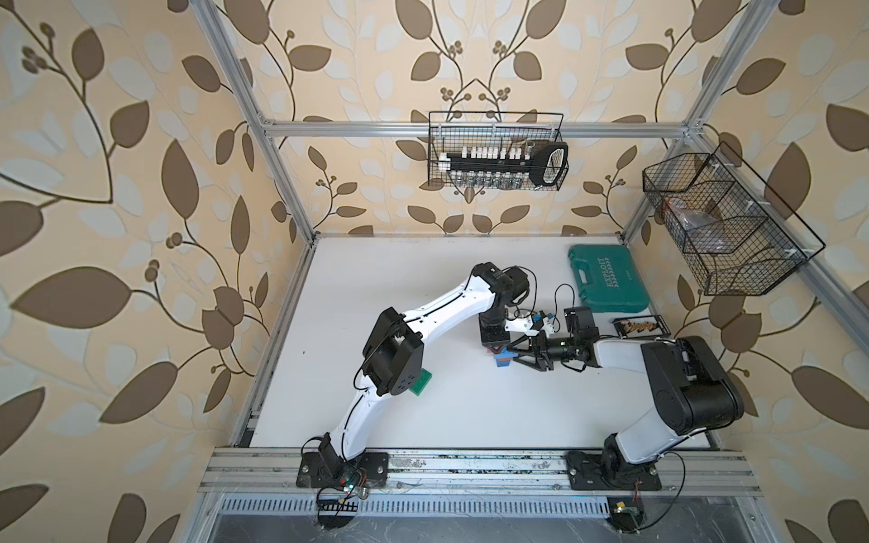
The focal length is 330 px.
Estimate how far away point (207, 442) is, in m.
0.768
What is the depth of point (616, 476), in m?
0.675
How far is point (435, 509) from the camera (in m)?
0.715
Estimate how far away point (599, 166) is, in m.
1.040
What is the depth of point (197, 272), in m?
0.729
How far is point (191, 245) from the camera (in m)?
0.712
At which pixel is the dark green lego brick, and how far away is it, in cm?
(424, 377), 88.2 cm
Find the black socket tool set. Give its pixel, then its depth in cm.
(537, 164), 84.8 cm
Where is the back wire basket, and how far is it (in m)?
(449, 132), 0.926 m
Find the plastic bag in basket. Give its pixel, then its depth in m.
(703, 231), 0.710 m
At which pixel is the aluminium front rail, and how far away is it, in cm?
(222, 472), 76.5 cm
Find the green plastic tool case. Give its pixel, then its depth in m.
(608, 279), 1.036 m
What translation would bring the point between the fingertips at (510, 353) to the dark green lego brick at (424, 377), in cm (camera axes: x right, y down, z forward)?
-22.8, 6.4, 0.3
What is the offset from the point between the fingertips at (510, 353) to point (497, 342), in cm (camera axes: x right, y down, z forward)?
-5.3, -5.7, -12.6
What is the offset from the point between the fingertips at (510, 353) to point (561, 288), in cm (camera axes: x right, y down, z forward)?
13.0, -17.4, -0.9
